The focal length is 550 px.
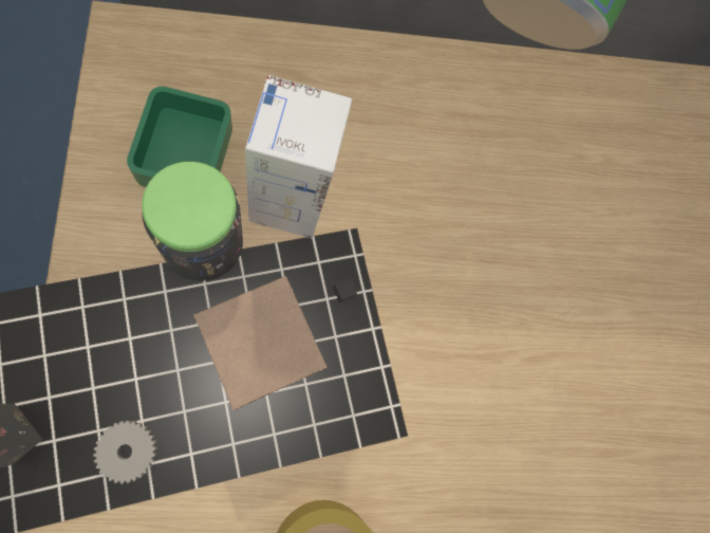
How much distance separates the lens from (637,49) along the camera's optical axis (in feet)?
2.97

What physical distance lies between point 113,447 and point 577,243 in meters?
0.56

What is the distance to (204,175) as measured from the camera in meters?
0.49

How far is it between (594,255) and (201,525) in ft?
1.73

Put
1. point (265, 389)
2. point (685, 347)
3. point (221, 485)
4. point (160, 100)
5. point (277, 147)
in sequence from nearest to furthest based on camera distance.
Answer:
point (277, 147)
point (265, 389)
point (221, 485)
point (160, 100)
point (685, 347)

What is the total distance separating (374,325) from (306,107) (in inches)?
10.09

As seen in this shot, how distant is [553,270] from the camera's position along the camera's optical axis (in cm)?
66.1

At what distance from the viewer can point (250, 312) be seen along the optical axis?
1.698 ft

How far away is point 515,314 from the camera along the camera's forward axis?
63.9cm

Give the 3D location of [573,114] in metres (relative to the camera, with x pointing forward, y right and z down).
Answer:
(0.718, 0.276, -0.193)

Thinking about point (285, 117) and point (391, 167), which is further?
point (391, 167)

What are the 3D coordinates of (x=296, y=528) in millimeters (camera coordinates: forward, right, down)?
(501, -54, 238)

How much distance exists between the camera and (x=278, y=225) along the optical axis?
1.971 ft

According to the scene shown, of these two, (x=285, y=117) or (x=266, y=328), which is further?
(x=266, y=328)

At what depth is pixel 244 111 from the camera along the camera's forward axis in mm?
643

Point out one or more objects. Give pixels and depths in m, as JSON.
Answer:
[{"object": "box", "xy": [259, 343], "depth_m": 0.512}, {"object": "tray", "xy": [179, 132], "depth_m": 0.620}]

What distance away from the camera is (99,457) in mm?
517

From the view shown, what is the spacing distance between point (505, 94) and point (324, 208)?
0.922 feet
